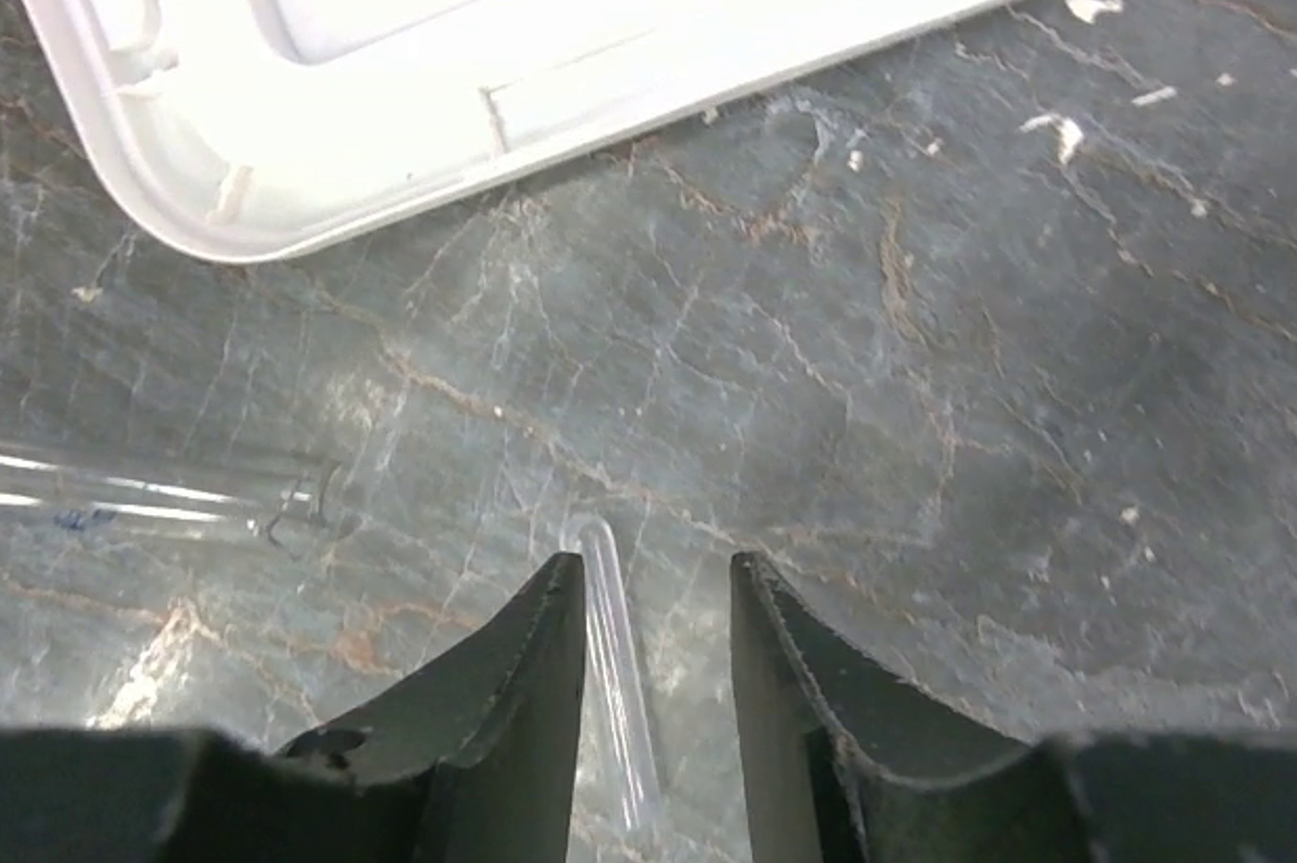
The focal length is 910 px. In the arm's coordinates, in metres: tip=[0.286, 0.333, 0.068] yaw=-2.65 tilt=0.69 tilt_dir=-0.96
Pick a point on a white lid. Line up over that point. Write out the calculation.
White lid: pixel (302, 95)
Where the gripper would land: (684, 488)
Error right in the picture: about -0.078 m
Error up in the picture: about 0.084 m
Picture right, in the arm's axes = (cos(yaw), sin(yaw)) = (cos(-2.65), sin(-2.65)) = (-0.882, -0.472)
Picture up, in the arm's axes = (-sin(yaw), cos(yaw)) = (0.472, -0.882)
Move = error right * picture right + error up * picture up = -0.078 * (-0.882, -0.472) + 0.084 * (0.472, -0.882) = (0.108, -0.037) m
New position = tip + move = (0.286, 0.333) + (0.108, -0.037) = (0.394, 0.296) m
Distance to move = sqrt(0.108^2 + (-0.037)^2) = 0.114 m
Lined up before the move (within 0.02 m)? 0.114 >= 0.02, so no
